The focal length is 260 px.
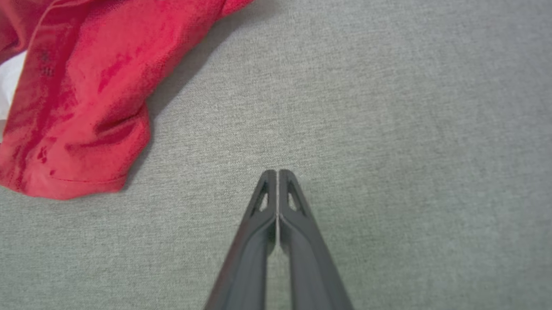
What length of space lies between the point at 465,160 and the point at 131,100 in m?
0.186

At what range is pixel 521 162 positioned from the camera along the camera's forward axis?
0.442 ft

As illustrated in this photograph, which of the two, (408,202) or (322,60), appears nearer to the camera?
(408,202)

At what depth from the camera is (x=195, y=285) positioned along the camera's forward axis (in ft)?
0.444

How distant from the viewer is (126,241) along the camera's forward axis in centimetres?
14.4

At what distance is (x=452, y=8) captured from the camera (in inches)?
6.59

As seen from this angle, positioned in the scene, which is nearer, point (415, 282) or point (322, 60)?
point (415, 282)

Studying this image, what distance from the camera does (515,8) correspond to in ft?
0.536

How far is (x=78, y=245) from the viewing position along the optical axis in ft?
0.480

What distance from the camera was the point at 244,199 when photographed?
0.144 metres

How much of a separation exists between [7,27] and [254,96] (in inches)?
6.19

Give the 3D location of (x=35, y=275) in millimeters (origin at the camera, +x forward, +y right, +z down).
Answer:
(144, -145, 72)

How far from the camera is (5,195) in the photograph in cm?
16.0

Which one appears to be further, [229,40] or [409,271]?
[229,40]

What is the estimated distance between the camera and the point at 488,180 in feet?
0.439

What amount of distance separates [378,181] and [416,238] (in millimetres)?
34

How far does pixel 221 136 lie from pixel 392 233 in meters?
0.109

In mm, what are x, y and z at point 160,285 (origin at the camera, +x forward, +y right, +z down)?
(137, -63, 71)

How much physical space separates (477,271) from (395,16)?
0.519ft

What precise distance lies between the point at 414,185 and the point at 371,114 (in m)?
0.046

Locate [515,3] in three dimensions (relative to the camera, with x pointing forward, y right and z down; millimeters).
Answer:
(165, 159, -101)
